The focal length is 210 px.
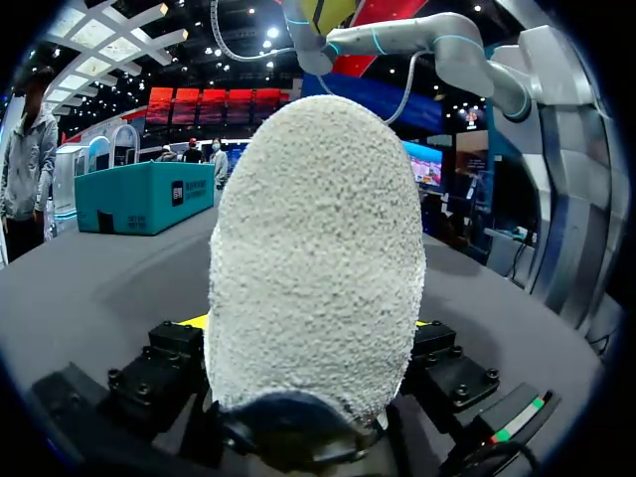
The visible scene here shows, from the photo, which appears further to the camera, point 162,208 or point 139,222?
point 162,208

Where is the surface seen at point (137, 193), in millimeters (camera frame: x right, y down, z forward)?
(-326, -84, 289)

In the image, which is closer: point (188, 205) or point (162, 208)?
point (162, 208)

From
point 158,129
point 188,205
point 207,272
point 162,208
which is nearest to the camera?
point 207,272

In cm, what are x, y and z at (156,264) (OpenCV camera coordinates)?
(-20.2, 3.5, 21.9)

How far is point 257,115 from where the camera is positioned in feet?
14.919

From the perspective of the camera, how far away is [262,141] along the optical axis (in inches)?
2.06

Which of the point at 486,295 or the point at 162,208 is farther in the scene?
the point at 162,208

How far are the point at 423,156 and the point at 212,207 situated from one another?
2.707m

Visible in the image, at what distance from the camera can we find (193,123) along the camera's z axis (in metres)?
4.196

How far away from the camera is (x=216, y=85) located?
4003 mm

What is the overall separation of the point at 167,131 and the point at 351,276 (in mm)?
6150

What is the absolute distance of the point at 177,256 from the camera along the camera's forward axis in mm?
252

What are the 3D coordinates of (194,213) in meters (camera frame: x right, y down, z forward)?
(-0.313, -0.066, 0.500)

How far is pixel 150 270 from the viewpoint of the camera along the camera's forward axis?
7.93 inches

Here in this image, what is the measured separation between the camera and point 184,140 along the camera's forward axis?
4.247 meters

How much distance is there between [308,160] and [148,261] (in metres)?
0.284

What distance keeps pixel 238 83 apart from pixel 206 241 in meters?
5.750

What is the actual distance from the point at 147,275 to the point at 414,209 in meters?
0.265

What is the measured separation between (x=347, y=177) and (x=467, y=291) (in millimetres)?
258

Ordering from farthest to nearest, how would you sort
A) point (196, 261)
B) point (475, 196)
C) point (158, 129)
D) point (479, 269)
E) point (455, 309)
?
point (158, 129) > point (475, 196) > point (479, 269) > point (196, 261) > point (455, 309)

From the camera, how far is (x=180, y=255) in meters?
0.255

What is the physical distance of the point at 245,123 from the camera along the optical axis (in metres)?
4.541
